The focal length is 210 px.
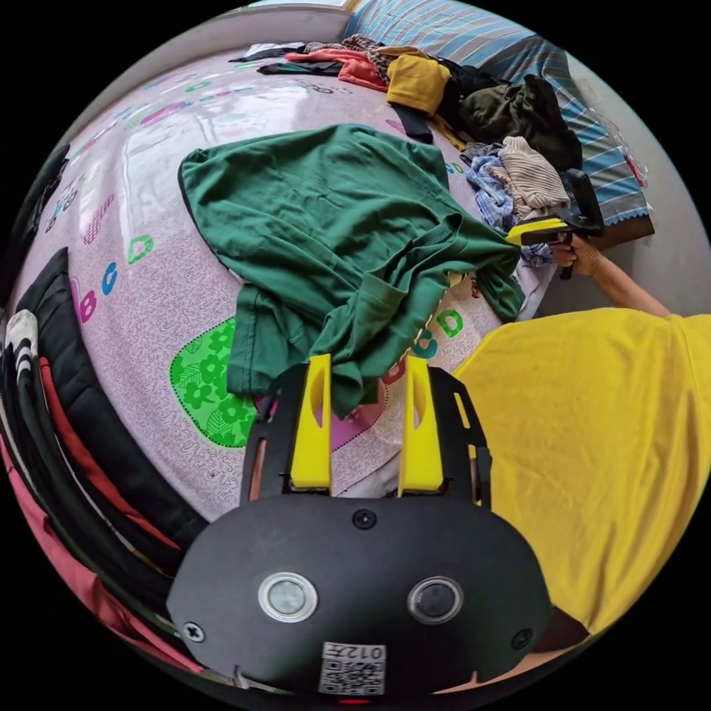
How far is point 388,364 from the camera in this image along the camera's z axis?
20.8 cm

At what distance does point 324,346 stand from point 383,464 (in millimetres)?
173

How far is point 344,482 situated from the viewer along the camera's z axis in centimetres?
23.9

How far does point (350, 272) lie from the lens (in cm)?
23.5

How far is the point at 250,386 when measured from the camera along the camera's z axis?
0.20 m

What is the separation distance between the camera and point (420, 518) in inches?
1.81

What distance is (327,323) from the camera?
0.673ft

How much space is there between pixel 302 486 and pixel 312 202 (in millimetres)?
322

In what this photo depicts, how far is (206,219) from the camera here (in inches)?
7.00

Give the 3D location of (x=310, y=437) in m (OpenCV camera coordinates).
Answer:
(-0.019, 0.029, 0.075)

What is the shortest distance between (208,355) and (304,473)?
0.20m

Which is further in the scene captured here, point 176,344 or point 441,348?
point 441,348

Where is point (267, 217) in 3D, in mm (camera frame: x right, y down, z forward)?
(-107, -168, 192)

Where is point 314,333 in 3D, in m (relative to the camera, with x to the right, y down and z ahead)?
(-0.050, -0.031, 0.223)

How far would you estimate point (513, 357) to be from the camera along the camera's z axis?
19.6cm

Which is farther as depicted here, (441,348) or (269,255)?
(441,348)

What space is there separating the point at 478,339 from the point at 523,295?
185mm

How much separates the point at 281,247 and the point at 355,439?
0.24 m

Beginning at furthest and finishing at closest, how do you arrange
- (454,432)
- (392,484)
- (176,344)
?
(392,484)
(176,344)
(454,432)

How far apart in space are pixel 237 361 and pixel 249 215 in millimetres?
175

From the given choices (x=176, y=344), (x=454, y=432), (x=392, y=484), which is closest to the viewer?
(x=454, y=432)

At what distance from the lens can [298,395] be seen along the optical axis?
0.302ft

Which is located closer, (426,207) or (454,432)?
(454,432)
